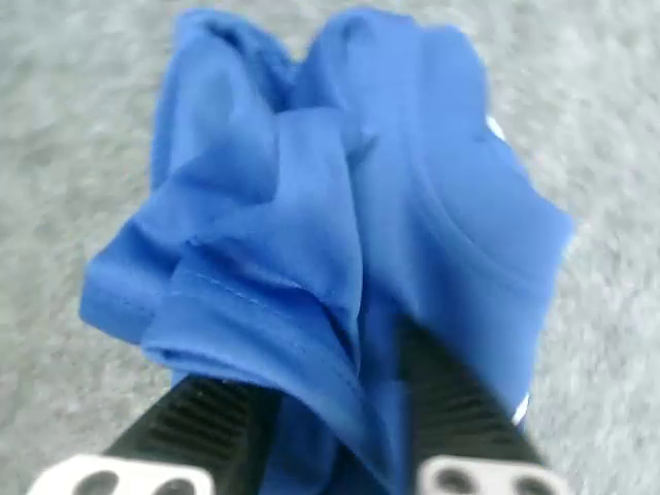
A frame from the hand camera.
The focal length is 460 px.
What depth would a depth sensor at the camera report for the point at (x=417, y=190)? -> 12 cm
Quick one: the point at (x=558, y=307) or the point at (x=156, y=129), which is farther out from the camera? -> the point at (x=558, y=307)
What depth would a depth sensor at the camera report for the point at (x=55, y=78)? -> 11 cm
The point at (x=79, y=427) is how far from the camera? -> 13 cm
